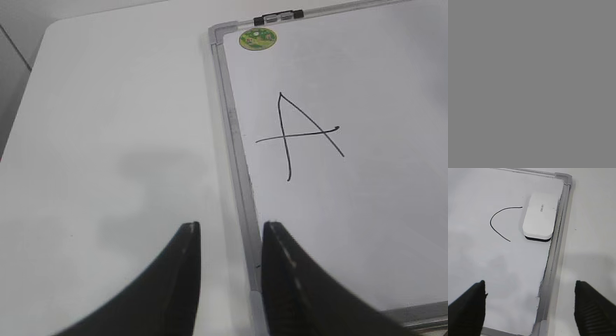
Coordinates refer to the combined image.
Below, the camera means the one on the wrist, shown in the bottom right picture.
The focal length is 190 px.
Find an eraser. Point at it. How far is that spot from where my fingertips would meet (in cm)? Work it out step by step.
Where the fingertips would meet: at (529, 294), depth: about 12.1 cm
Eraser: at (540, 217), depth: about 38.9 cm
Forward = object depth - fingertip depth = 38.9 - 12.1 = 26.8 cm
Right of the fingertips: about 2.0 cm
Down from the fingertips: about -10.1 cm
Total distance = sqrt(forward^2 + right^2 + down^2) = sqrt(26.8^2 + 2.0^2 + (-10.1)^2) = 28.7 cm
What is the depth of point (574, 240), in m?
0.404
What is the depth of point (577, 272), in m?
0.359
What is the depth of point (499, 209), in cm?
44.4
